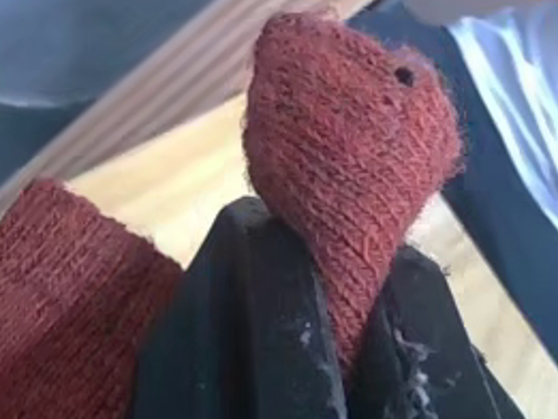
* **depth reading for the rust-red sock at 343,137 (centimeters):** 7.7
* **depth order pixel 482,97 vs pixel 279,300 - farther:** pixel 482,97
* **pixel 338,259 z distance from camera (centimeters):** 7.4
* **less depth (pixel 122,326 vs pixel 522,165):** pixel 122,326
